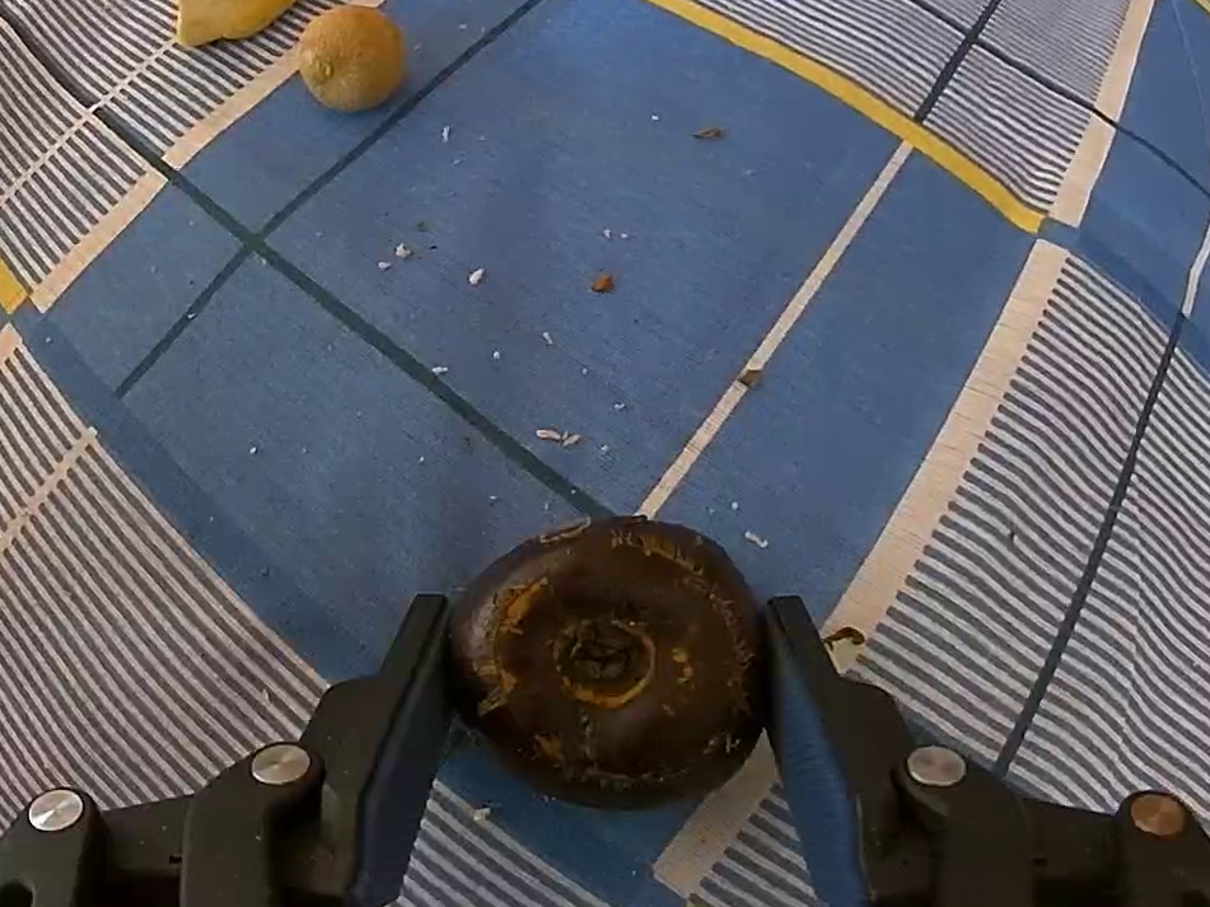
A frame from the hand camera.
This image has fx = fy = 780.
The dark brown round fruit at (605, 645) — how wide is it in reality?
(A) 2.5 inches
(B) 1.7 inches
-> (B) 1.7 inches
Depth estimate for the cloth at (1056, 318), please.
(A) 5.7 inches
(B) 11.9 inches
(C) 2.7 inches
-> (A) 5.7 inches
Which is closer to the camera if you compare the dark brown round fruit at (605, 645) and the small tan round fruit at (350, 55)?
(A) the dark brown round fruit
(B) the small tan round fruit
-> (A) the dark brown round fruit
